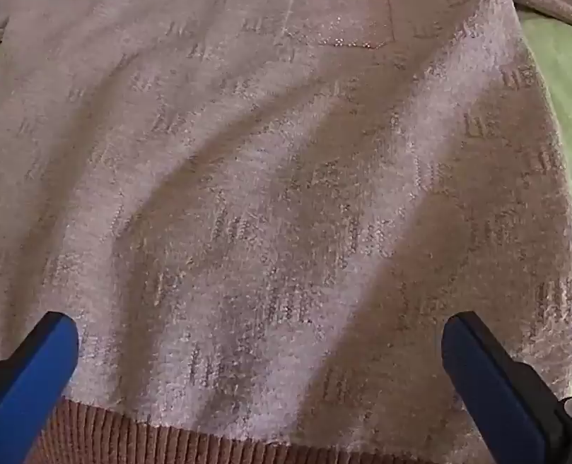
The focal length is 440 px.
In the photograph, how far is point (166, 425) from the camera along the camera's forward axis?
0.180 m

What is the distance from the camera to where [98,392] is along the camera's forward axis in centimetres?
18.8

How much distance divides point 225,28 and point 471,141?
195 mm

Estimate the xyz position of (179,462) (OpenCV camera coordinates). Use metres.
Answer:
(-0.045, 0.105, 0.174)

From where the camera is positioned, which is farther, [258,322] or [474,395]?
[258,322]

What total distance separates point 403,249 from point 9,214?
230 mm

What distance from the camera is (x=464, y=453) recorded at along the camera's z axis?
0.149m

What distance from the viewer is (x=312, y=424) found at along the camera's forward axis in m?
0.174

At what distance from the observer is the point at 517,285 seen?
0.165 meters

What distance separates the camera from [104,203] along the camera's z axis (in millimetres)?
219

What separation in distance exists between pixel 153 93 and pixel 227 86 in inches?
1.94

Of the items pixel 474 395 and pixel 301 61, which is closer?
pixel 474 395

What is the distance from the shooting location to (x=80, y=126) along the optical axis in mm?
260

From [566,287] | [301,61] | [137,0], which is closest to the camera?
[566,287]

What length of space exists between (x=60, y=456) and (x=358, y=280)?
0.174m

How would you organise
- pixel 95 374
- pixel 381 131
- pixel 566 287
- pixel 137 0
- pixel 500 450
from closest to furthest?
pixel 500 450
pixel 566 287
pixel 95 374
pixel 381 131
pixel 137 0

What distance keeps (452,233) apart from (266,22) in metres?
0.208

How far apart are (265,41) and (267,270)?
17.5cm

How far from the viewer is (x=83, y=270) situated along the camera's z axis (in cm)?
20.4

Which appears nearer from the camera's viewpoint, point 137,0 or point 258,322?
point 258,322

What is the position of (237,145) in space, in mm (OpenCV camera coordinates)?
(-27, -48, 239)

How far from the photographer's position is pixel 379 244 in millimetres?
199

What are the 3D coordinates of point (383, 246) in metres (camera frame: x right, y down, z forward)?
(0.045, 0.007, 0.199)
